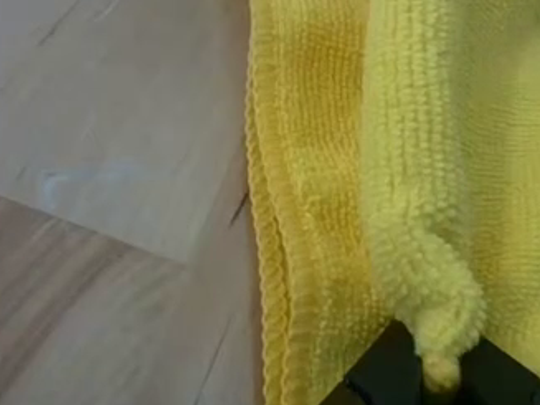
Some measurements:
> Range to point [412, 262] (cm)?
Roughly 8.5 cm from the viewpoint.
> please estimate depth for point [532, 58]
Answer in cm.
Maybe 11.8 cm.
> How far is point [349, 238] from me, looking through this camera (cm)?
Roughly 9.1 cm from the viewpoint.
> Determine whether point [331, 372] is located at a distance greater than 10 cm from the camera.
No.
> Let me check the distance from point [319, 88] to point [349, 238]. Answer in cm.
approx 3.0 cm
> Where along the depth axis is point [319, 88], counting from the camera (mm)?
Maybe 103 mm.
